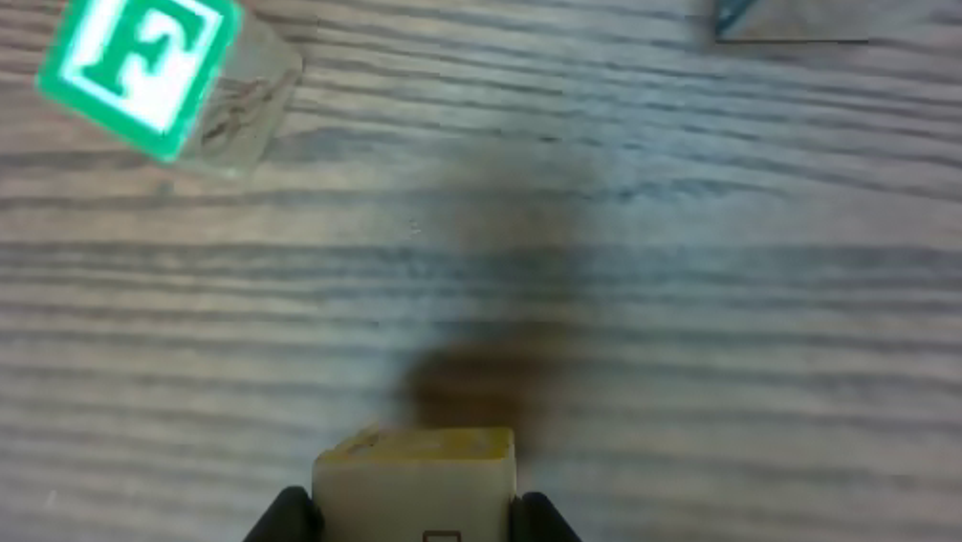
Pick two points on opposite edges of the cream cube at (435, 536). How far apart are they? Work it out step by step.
Real size ≈ 2.5 cm
Edge pixels: (324, 536), (507, 536)
Size in pixels = 507 - 324 = 183 px
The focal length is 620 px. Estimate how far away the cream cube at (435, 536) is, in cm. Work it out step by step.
Distance = focal length * real size / size in pixels = 620 * 2.5 / 183 = 8.5 cm
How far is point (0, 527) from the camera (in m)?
0.154
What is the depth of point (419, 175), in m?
0.133
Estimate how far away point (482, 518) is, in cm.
8.3
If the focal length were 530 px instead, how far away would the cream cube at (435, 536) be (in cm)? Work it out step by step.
Distance = focal length * real size / size in pixels = 530 * 2.5 / 183 = 7.2 cm
